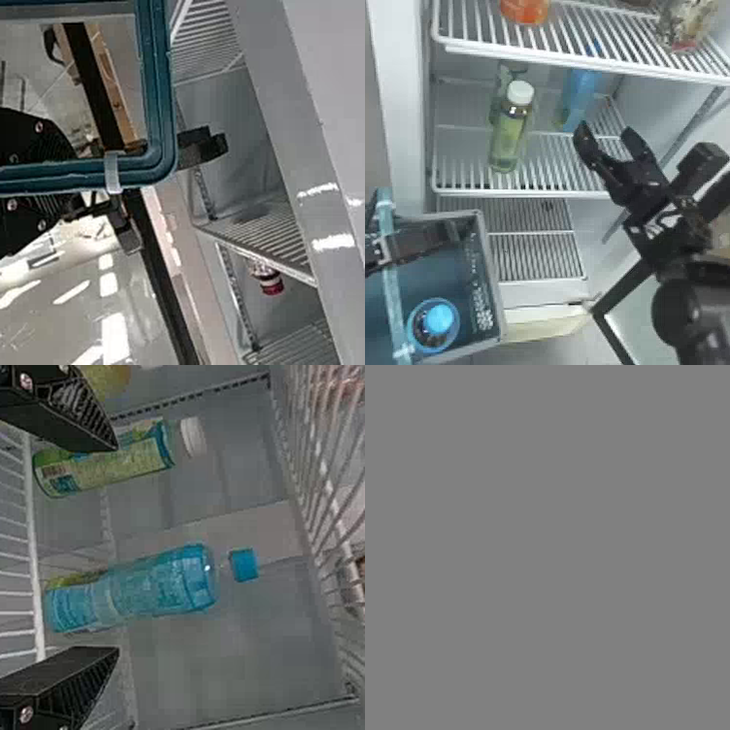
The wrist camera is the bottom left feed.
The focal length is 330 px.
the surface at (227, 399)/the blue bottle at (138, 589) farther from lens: The surface at (227, 399).
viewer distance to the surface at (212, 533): 48 centimetres.
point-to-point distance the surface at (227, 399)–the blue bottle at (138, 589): 35 centimetres.
